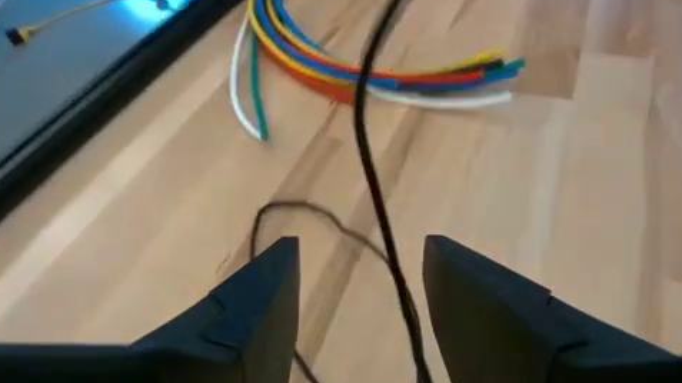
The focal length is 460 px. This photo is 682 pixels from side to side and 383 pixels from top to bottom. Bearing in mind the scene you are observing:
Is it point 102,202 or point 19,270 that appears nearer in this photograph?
point 19,270

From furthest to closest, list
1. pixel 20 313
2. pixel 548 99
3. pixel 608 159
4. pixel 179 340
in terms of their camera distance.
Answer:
pixel 548 99 → pixel 608 159 → pixel 20 313 → pixel 179 340

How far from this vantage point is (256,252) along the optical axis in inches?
8.69

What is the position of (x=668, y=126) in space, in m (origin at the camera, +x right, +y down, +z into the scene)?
(0.174, -0.035, 0.256)

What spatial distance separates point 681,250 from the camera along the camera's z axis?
8.12 inches

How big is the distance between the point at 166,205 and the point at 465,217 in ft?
0.51

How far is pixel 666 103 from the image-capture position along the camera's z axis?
10.57 inches

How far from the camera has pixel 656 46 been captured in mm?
305

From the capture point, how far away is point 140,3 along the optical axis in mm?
2369

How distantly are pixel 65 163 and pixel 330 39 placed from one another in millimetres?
203

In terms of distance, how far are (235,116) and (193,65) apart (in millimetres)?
78

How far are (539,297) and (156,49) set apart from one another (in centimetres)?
33.0

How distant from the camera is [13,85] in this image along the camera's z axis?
1909 millimetres

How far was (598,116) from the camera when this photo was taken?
26.6 centimetres

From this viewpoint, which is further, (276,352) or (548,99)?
(548,99)

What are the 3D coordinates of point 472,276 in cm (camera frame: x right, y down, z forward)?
(2.2, 1.4, 8.0)

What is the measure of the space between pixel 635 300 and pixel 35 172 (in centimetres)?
31.2

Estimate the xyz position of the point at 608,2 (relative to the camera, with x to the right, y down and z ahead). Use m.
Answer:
(0.194, -0.138, 0.346)

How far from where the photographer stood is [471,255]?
0.300ft

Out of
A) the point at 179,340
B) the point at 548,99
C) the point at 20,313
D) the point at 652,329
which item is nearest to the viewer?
the point at 179,340

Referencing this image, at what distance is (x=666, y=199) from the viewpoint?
225 millimetres

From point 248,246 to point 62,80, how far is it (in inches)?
82.92

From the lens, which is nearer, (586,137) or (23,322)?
(23,322)
